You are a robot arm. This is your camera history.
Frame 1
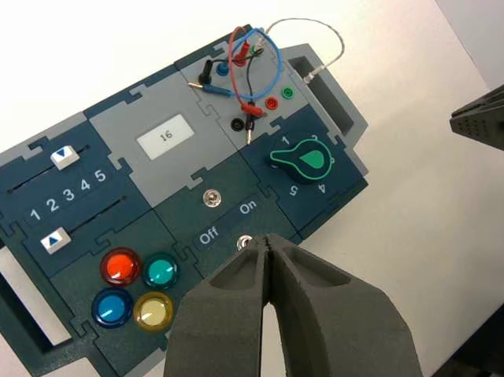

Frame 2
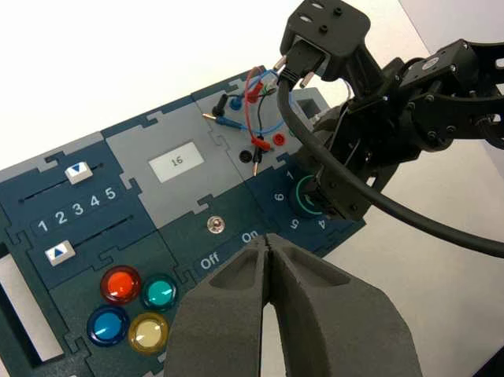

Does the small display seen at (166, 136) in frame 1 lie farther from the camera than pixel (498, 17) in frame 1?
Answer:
No.
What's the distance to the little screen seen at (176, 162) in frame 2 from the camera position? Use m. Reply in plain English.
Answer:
The depth is 0.34 m.
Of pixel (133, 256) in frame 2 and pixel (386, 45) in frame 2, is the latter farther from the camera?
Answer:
Yes.
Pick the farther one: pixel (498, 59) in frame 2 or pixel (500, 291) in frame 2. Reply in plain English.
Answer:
Pixel (500, 291) in frame 2.
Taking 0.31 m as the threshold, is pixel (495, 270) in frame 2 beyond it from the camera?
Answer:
Yes.
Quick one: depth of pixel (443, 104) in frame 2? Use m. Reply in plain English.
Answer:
Approximately 0.20 m.
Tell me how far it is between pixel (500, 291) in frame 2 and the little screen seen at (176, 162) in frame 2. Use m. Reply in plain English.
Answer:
0.52 m
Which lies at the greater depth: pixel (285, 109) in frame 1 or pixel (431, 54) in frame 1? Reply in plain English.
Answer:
Pixel (431, 54) in frame 1 lies farther out.
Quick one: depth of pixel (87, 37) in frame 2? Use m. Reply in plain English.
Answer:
Approximately 0.40 m.
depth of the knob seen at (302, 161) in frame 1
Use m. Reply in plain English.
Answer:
Approximately 0.33 m.
